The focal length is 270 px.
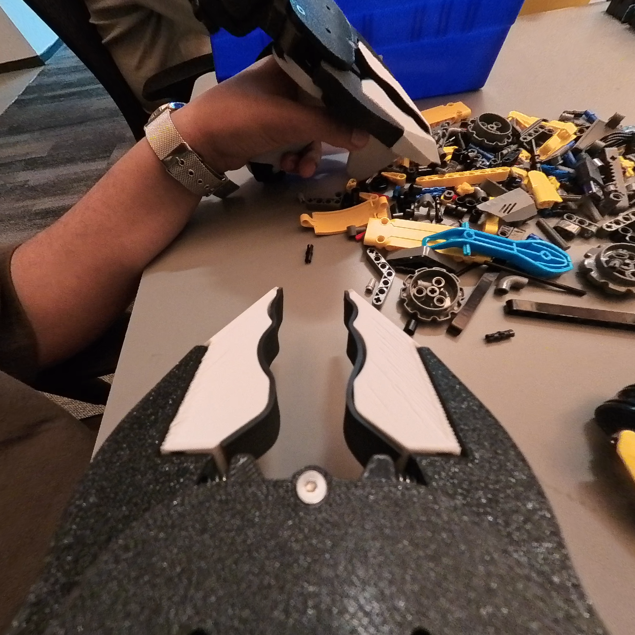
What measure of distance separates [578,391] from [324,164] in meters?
0.270

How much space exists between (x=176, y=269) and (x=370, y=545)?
0.238 metres

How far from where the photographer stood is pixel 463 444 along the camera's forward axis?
0.064 m

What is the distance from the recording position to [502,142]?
234 mm

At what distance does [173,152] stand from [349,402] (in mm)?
222

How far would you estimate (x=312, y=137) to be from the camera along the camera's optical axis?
19.4cm

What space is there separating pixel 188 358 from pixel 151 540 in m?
0.052

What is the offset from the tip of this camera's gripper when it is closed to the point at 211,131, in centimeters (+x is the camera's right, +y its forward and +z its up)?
(-7.7, 4.1, 12.1)

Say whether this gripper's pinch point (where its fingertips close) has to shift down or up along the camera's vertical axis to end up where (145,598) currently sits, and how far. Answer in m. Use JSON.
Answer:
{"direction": "down", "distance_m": 0.056}

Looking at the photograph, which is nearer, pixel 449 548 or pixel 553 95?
pixel 449 548

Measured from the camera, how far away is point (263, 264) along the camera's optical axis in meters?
0.219

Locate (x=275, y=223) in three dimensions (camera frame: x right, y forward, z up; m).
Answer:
(-0.038, 0.239, 0.084)

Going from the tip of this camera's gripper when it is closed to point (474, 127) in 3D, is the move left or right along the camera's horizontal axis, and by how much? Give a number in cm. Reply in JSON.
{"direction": "right", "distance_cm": 14.0}

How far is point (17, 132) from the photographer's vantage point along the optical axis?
1974mm

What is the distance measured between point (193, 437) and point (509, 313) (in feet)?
0.635

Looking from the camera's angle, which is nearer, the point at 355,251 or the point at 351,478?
the point at 351,478

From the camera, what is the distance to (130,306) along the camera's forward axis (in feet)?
0.873

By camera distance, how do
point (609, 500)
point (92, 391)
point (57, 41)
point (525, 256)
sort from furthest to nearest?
point (57, 41) > point (92, 391) > point (525, 256) > point (609, 500)

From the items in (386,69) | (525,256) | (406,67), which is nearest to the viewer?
(525,256)

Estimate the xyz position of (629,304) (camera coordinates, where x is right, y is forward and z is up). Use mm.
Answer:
(199, 170, 8)

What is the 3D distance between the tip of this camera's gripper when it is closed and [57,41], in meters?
4.677

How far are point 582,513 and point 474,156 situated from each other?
252mm

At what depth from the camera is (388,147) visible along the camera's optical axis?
20.9cm

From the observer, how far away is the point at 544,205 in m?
0.201

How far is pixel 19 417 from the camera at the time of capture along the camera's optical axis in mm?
173

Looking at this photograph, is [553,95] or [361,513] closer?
[361,513]

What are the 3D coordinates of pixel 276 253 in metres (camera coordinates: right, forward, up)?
(-0.034, 0.223, 0.054)
